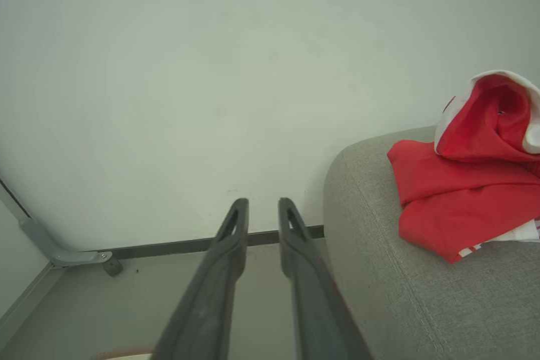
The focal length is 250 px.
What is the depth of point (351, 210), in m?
0.373
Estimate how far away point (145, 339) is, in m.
0.587
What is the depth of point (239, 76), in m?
0.498
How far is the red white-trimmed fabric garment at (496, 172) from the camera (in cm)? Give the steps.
Real span ≈ 14.4 cm
Edge pixels: (482, 73), (507, 240)
Span in pixels = √((507 − 482)² + (240 − 73)²) = 169 px
Depth = focal length × real span ÷ span in pixels = 250 × 14.4 ÷ 169 = 21.3 cm
